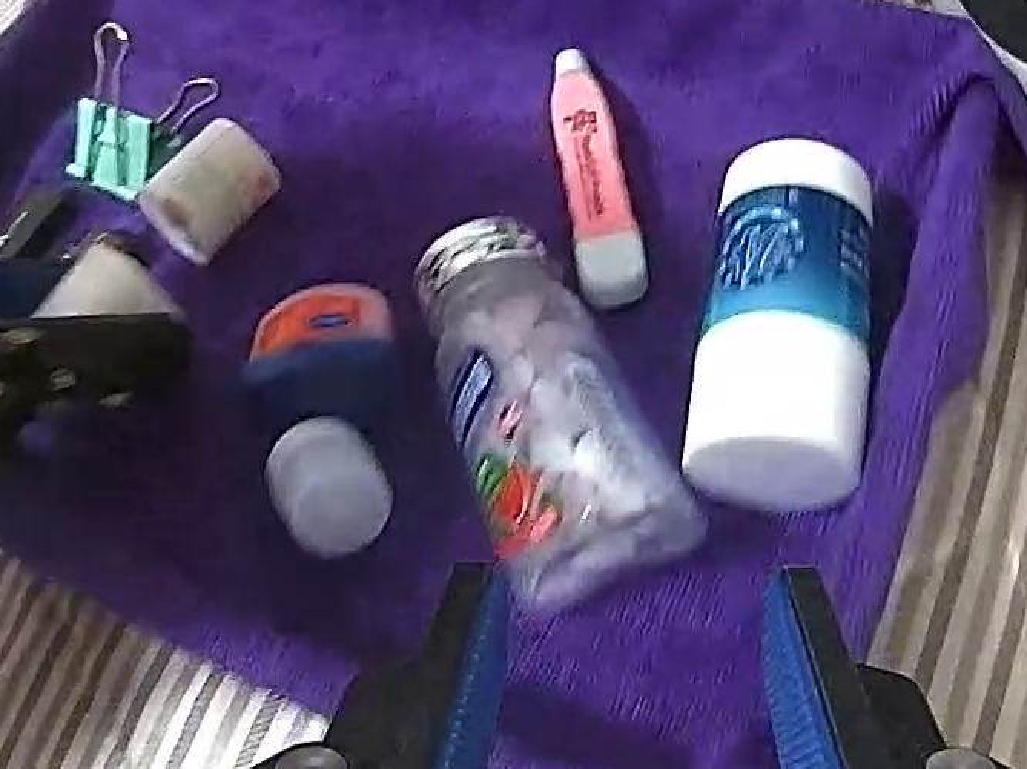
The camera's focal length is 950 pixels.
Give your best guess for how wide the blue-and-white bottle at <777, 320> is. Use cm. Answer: roughly 3.4 cm
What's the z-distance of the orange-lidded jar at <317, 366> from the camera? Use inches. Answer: Roughly 7.8 in.
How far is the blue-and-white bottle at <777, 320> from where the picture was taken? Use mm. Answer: The camera is 181 mm from the blue-and-white bottle at <777, 320>.
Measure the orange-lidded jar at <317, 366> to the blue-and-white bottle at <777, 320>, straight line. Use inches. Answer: They're about 3.9 in apart.
